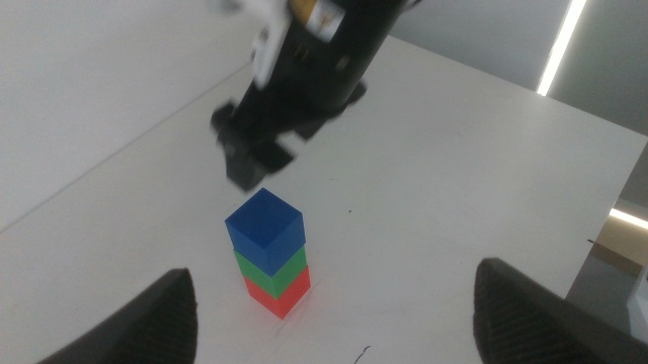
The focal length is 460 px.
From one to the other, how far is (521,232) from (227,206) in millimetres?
387

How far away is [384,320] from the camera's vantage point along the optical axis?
1.664ft

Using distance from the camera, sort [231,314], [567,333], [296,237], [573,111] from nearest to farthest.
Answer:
[567,333], [296,237], [231,314], [573,111]

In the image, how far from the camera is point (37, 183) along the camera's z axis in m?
0.587

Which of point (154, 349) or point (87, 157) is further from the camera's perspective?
point (87, 157)

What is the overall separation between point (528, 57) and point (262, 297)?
634 mm

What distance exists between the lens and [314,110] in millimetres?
255

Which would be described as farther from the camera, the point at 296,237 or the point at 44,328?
the point at 44,328

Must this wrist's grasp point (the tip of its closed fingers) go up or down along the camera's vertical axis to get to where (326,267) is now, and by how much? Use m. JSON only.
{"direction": "down", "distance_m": 0.073}

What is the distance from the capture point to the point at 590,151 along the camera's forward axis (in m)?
0.643

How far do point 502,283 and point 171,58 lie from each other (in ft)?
2.130

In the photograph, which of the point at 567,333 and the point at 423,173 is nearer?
the point at 567,333

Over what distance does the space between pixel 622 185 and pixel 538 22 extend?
0.318 m

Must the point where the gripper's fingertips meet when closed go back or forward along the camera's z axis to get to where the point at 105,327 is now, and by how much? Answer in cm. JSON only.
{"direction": "back", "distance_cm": 3.1}

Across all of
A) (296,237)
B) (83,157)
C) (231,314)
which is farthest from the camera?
(83,157)

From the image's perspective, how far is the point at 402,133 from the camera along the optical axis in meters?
0.702

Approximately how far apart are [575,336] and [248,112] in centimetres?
21.5

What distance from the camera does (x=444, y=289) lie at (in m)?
0.523

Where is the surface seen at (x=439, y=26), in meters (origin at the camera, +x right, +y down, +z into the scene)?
(0.227, -0.305, 0.900)

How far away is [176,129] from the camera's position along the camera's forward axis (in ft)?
2.447

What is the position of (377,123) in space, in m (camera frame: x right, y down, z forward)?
(0.084, -0.092, 0.724)

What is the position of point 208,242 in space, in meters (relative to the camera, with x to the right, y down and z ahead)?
(-0.154, 0.080, 0.612)

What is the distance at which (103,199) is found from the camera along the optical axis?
664mm

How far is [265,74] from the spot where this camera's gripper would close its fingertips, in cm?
15.4

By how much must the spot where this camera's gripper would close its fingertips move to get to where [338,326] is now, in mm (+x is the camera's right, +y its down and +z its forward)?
(12, 128, 389)

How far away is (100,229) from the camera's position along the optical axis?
25.11 inches

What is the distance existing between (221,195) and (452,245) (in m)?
0.324
